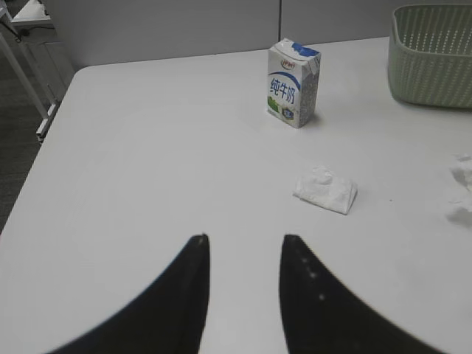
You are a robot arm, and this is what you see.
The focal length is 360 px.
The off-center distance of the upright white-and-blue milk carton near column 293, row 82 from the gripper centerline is 68 mm to the right.
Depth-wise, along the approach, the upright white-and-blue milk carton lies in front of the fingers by 369 mm.
